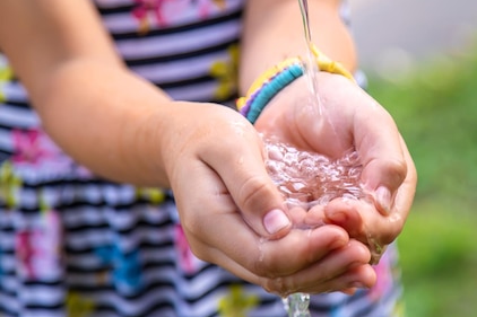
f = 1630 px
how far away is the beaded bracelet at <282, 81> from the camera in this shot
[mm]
761
